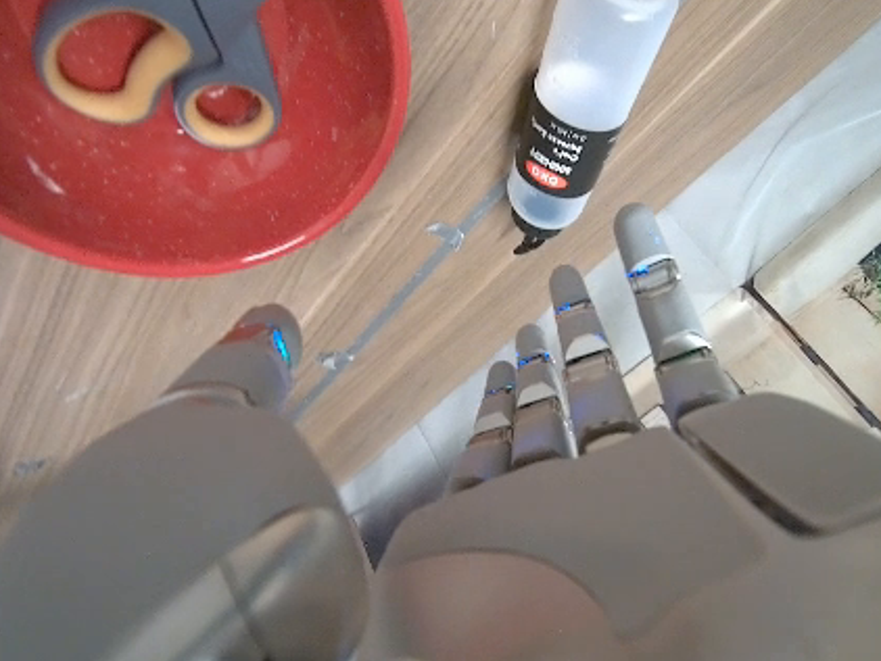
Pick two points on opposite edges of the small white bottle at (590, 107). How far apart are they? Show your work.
Physical size ≈ 5.6 cm
Endpoints: (533, 85), (624, 121)
Size in pixels = √((624 - 533)² + (121 - 85)²) = 98 px
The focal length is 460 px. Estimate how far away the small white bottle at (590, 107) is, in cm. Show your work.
Depth = focal length × physical size / size in pixels = 460 × 5.6 / 98 = 26.3 cm
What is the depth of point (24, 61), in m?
0.158
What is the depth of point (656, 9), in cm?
22.9
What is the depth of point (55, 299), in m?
0.255
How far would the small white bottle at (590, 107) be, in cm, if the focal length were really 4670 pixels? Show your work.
Depth = focal length × physical size / size in pixels = 4670 × 5.6 / 98 = 266.9 cm
